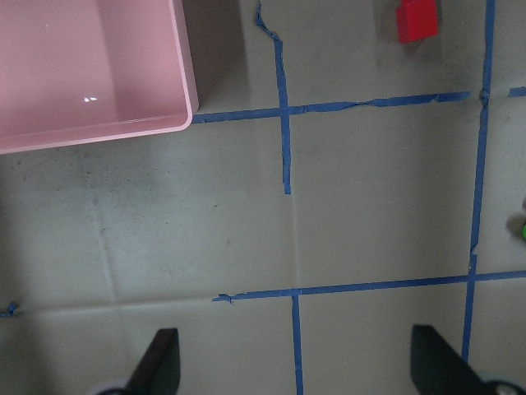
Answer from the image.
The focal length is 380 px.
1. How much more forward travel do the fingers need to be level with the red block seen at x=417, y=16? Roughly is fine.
26 centimeters.
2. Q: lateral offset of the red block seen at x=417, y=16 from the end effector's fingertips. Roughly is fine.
15 centimeters to the right.
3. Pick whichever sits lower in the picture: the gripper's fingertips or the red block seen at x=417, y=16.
The gripper's fingertips.
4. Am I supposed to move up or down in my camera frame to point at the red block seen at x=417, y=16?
Up.
